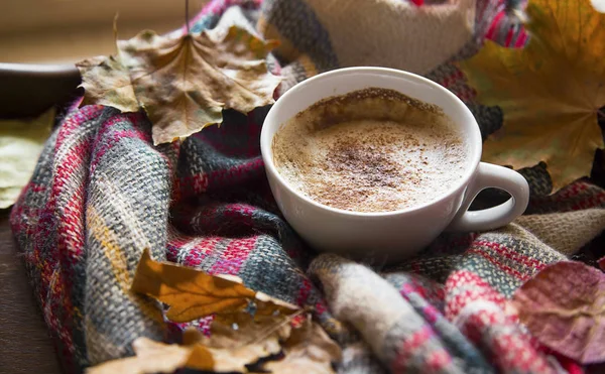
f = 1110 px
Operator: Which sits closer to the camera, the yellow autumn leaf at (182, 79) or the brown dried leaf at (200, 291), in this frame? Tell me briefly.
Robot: Pretty sure it's the brown dried leaf.
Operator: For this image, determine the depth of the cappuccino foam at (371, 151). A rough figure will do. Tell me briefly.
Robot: It's about 529 mm away.
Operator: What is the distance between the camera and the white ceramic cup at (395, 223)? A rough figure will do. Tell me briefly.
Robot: 474 mm, roughly.
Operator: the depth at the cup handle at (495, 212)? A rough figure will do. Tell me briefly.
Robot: 516 mm or so.
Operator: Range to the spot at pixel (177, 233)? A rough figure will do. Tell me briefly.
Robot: That's 528 mm.
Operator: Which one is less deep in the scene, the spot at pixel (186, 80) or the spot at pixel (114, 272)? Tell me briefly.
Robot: Looks like the spot at pixel (114, 272).
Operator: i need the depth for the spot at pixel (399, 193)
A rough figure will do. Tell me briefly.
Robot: Close to 503 mm.
